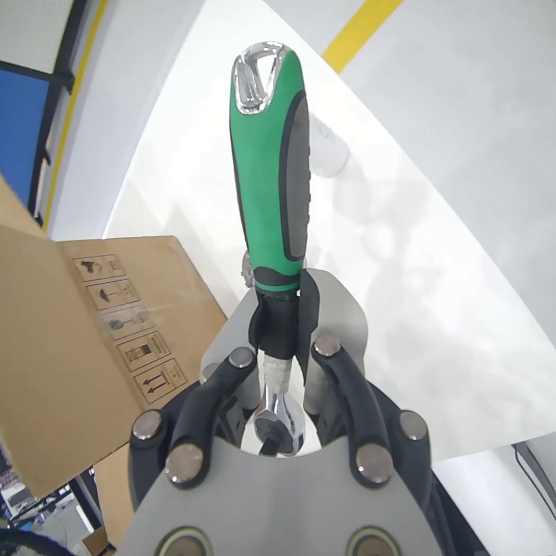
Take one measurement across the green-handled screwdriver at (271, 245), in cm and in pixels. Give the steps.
Real size ≈ 17.1 cm
Edge pixels: (267, 42), (275, 432)
Size in pixels = √((275 − 267)² + (432 − 42)²) = 390 px
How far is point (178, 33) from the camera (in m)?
1.097
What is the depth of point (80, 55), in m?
1.531
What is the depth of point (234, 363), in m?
0.084
